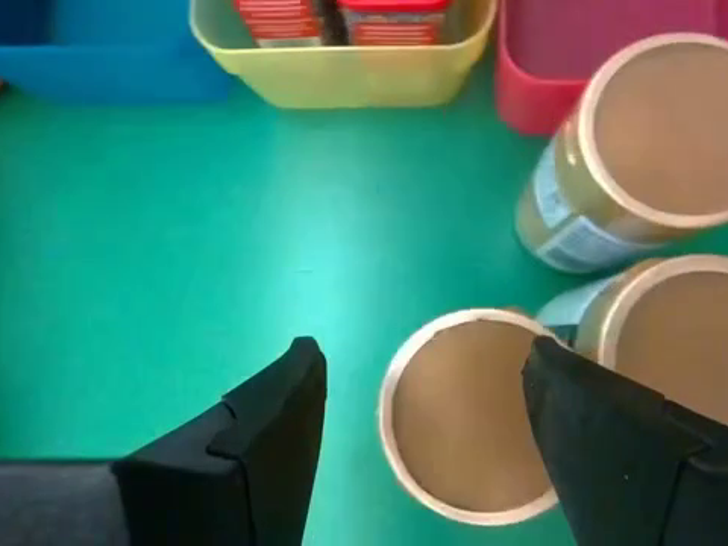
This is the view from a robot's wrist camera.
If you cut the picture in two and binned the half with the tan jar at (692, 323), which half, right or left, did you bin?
right
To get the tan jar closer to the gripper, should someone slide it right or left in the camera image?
left
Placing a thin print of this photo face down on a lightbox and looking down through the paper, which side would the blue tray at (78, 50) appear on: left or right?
right
